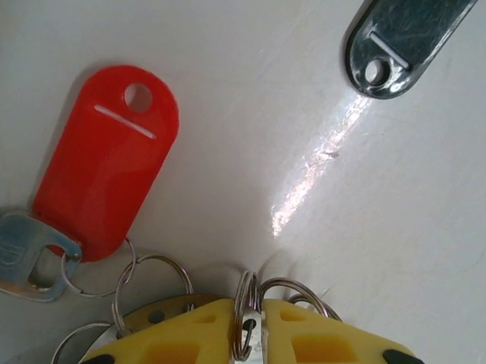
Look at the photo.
If the robot picked up the red tag at 115,143, it would carry it to the silver key at 4,247 by moving it to the left in the frame.
the on-screen vertical direction for getting the silver key at 4,247 to the red tag at 115,143 is up
